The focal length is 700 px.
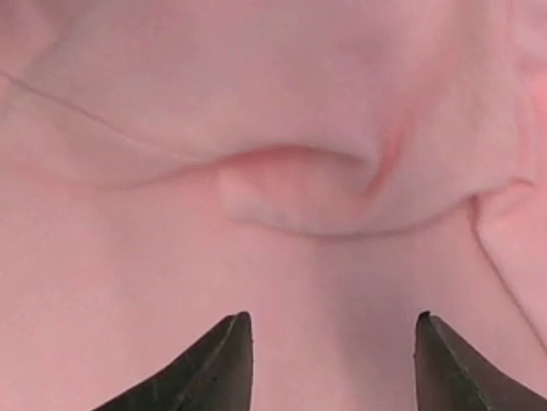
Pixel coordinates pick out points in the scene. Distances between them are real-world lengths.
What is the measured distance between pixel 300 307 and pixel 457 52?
82 mm

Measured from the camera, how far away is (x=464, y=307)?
0.625 ft

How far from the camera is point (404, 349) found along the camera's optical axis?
0.195 meters

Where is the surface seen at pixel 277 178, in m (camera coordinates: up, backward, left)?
(0.007, -0.194, -0.001)

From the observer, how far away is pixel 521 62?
0.176m

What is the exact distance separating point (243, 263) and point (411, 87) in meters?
0.067

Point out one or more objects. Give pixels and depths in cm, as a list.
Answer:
- t-shirt [324,176]: 19.2 cm

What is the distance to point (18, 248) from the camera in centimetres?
21.1

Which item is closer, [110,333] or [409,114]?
[409,114]

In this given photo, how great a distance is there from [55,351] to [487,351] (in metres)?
0.128

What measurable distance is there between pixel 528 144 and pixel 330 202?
2.18 inches

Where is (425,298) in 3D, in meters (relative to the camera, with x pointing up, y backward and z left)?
(-0.026, -0.192, -0.043)

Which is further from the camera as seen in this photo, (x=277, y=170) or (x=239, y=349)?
(x=277, y=170)

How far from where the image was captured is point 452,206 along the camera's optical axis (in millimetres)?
187

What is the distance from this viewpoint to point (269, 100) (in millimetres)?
191

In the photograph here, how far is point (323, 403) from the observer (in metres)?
0.202

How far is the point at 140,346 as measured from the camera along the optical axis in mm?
209
